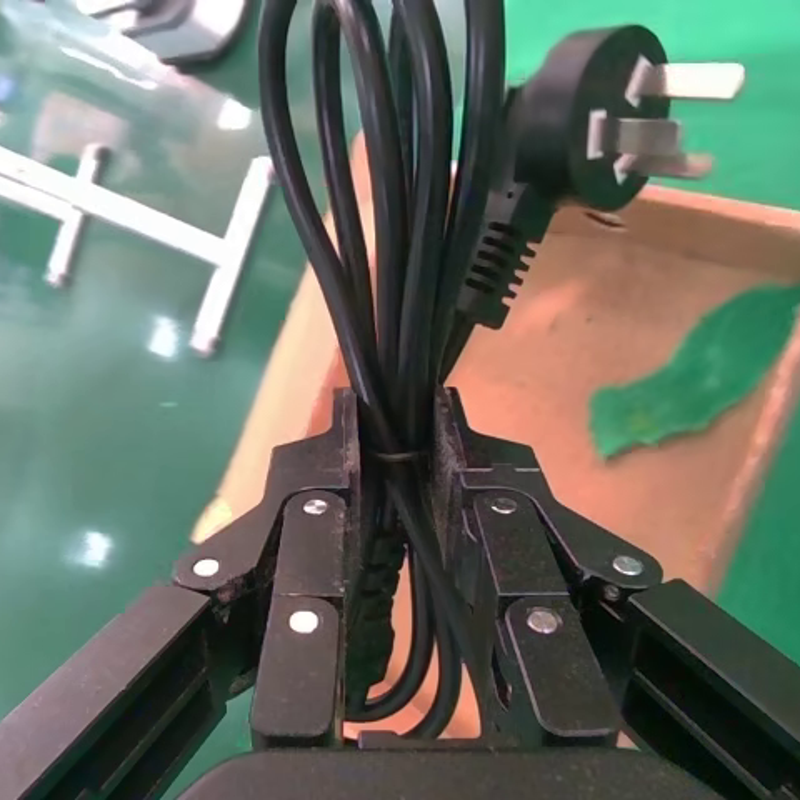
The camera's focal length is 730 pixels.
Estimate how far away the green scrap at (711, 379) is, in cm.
28.8
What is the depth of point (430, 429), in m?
0.158
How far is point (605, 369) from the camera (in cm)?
31.1
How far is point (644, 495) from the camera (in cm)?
29.3
